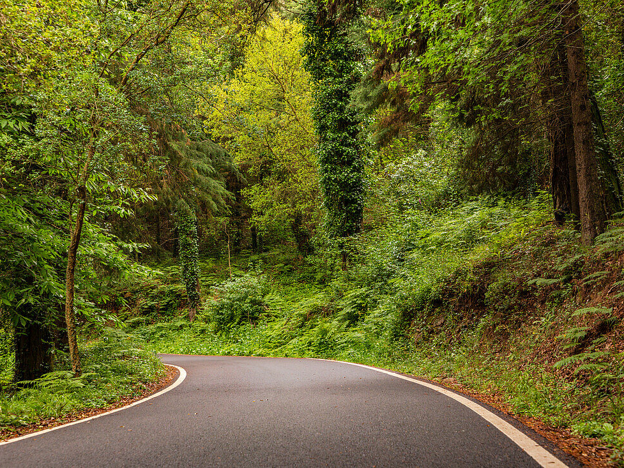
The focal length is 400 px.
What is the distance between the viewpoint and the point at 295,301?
19.9 metres

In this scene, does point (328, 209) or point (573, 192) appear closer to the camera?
point (573, 192)

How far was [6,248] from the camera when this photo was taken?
660cm

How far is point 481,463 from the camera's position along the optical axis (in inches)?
122

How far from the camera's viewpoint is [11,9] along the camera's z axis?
5.72 metres

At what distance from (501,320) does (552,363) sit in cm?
236

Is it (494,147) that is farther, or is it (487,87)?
(494,147)

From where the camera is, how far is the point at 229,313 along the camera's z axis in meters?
19.2

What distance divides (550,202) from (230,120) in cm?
1767

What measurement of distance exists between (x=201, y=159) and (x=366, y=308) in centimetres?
1269

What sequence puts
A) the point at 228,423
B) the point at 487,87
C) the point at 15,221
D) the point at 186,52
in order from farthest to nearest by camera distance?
the point at 186,52 > the point at 487,87 > the point at 15,221 > the point at 228,423

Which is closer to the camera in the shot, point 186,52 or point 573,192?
point 573,192

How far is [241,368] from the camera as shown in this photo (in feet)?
34.2

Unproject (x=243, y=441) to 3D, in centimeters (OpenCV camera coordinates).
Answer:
(-66, 200, 384)

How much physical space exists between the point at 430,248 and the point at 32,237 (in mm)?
10599

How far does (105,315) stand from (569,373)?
8330 mm

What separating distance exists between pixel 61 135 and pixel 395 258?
36.2ft

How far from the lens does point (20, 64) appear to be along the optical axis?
250 inches

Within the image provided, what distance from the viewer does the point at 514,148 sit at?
31.5 ft

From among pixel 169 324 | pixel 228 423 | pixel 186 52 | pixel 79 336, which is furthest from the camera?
pixel 169 324

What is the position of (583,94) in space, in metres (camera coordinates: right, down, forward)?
(4.81, -2.46, 7.03)

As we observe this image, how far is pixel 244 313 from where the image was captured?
63.1 feet

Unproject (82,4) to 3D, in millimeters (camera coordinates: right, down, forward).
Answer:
(-4045, -4033, 7006)
